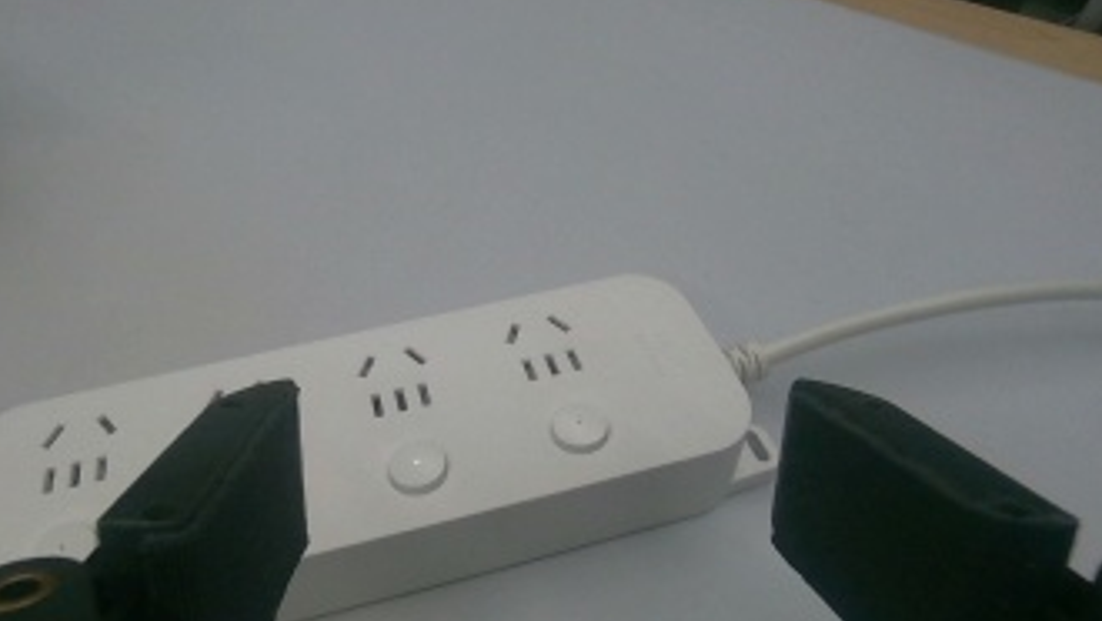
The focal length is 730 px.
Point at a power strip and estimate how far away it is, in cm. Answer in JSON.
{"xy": [525, 425], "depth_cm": 18.8}
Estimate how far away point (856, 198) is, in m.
0.295
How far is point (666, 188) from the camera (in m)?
0.303
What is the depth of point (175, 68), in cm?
38.9
